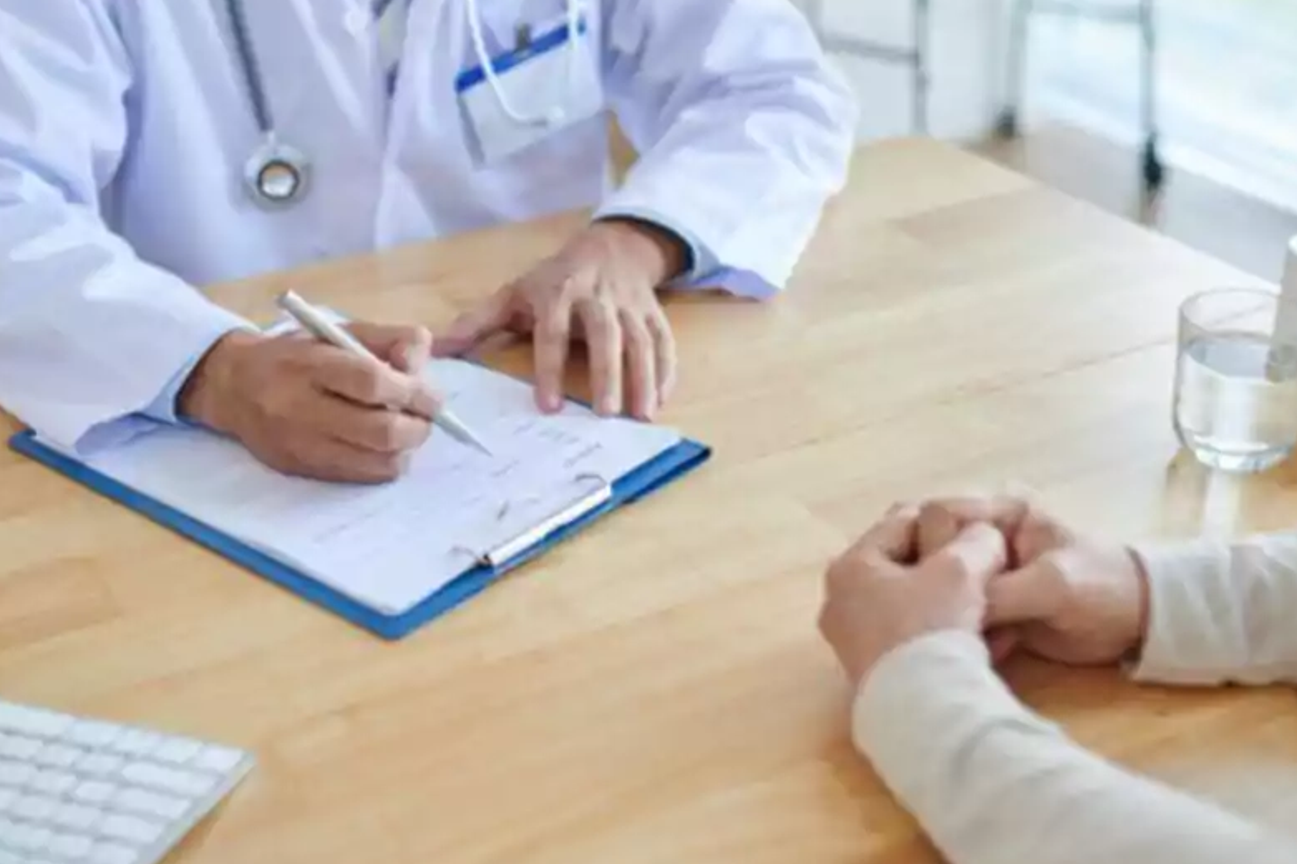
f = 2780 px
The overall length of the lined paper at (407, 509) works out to 0.30 meters.
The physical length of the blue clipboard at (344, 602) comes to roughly 0.34 meters.
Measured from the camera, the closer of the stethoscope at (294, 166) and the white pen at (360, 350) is the white pen.
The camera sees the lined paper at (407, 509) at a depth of 1.39 meters.
